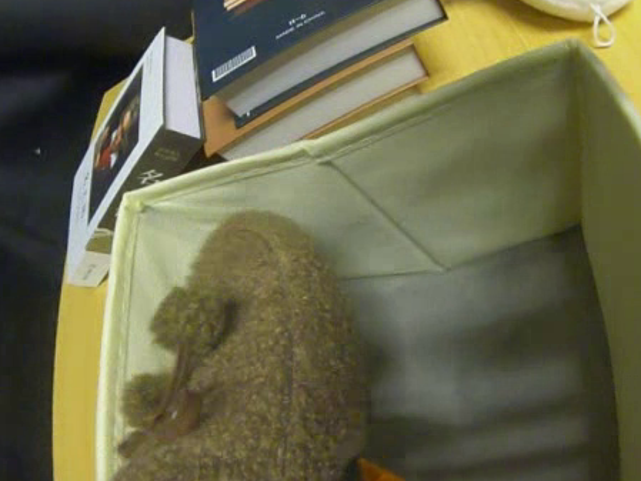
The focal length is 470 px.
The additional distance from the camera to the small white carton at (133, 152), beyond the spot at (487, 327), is 10.7 cm.
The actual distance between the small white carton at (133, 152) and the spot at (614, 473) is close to 42.4 cm.
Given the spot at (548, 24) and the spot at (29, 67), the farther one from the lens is the spot at (29, 67).
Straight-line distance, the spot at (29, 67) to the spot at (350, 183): 74.0 cm.
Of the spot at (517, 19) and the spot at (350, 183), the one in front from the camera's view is the spot at (350, 183).
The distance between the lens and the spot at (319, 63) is 28.2 cm.
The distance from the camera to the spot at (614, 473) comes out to 18.3 cm.
